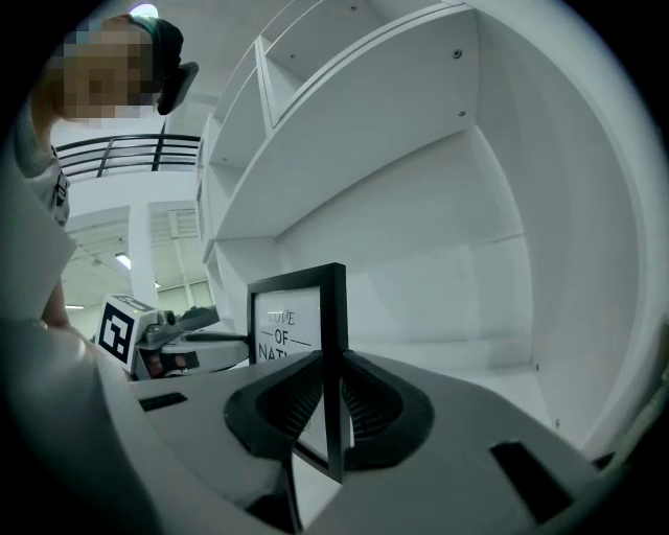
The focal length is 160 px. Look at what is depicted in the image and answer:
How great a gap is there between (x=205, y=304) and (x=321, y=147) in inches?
266.79

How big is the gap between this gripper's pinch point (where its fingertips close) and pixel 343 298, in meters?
0.037

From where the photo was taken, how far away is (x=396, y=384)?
0.062 m

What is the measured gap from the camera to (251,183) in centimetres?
25.5

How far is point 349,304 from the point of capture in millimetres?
474

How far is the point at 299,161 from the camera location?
0.243 m

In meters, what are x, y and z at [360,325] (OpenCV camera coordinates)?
(0.074, 0.164, 0.460)

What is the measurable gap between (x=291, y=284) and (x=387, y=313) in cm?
33.6

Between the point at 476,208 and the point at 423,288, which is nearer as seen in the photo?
the point at 476,208

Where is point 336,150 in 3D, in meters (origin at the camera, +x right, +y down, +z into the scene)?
(0.001, -0.214, 0.241)

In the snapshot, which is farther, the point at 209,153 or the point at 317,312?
the point at 209,153

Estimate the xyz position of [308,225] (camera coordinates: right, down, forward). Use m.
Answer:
(-0.091, -0.158, 0.523)

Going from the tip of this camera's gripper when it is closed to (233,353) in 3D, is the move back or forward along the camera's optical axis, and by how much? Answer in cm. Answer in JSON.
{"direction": "forward", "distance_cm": 4.1}

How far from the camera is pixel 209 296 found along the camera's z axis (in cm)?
498.5

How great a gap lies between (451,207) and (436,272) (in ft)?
0.460

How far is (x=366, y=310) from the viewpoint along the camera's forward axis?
0.439 meters

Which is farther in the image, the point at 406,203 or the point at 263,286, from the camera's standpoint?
the point at 406,203

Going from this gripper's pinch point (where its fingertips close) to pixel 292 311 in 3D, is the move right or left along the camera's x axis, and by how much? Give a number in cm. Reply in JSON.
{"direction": "left", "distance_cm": 2.9}

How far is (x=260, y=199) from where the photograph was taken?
320mm

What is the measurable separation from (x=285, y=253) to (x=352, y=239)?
0.314 m

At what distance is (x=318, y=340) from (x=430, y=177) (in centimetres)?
37.2

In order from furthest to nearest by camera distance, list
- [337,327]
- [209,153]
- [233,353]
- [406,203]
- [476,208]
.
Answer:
[209,153], [406,203], [476,208], [233,353], [337,327]

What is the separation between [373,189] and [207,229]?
0.534 meters

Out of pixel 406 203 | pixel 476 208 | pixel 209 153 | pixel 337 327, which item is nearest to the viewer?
pixel 337 327

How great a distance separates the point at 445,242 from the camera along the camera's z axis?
0.947 ft

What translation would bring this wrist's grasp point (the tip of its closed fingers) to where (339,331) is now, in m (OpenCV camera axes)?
(0.010, -0.008, 0.005)

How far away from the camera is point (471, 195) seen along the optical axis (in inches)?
9.33
